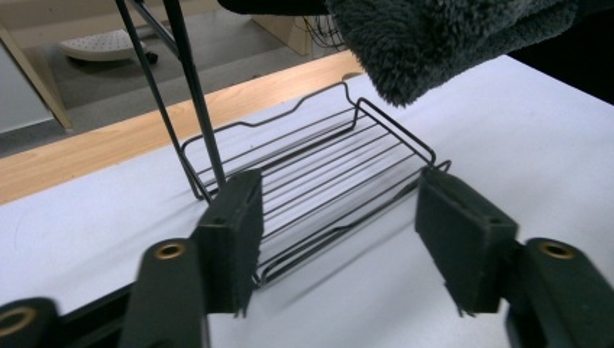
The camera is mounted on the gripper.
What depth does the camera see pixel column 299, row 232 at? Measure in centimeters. 28.1 cm
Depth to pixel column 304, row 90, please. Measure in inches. 18.2 in
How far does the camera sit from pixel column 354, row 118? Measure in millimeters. 372 mm
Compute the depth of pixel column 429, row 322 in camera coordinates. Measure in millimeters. 234 mm
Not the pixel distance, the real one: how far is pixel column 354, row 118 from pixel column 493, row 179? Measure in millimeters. 165 mm
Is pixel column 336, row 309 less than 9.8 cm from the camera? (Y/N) N
